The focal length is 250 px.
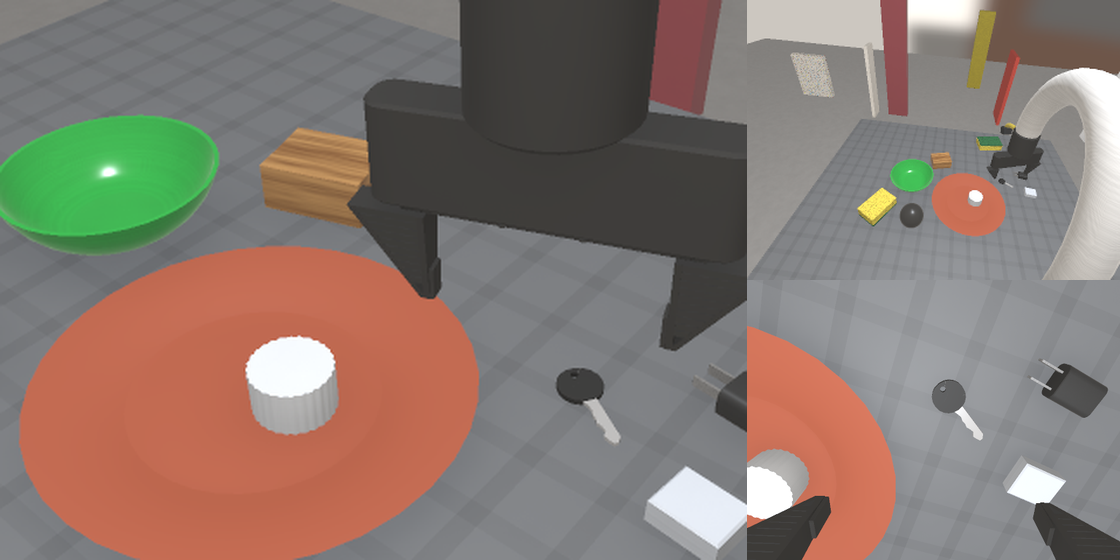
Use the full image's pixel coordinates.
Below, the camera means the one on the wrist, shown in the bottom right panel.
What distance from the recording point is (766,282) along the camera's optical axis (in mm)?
155

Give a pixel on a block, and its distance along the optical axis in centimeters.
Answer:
(1032, 481), 19.0 centimeters

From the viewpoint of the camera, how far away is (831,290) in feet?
0.52

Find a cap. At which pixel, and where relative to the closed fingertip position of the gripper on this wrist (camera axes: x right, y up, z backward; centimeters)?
(774, 482), offset (-10.8, 0.1, -4.6)

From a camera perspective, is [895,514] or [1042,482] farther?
[895,514]

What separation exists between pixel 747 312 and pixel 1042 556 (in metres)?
0.31

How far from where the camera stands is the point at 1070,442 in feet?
0.64

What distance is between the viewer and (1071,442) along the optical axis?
19.6cm

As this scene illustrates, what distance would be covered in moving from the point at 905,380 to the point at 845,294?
65 millimetres

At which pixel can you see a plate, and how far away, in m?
[822, 440], 0.188 m

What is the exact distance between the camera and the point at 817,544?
0.22 m

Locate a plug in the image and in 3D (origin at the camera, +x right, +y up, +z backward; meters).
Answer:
(1073, 389), at (0.091, 0.020, -0.163)

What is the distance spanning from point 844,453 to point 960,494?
0.326ft

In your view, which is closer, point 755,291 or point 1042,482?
point 755,291

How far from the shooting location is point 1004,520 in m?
0.22

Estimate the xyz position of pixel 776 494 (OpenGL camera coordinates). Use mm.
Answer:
(-109, -51, -174)

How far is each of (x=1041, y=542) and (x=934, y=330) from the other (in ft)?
0.69

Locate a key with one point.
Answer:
(954,403)

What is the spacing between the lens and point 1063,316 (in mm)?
164

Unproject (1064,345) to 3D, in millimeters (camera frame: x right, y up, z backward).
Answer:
(88, 51, -170)

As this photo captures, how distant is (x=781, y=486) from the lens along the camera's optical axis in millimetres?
172

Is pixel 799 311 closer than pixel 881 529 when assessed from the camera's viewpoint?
Yes
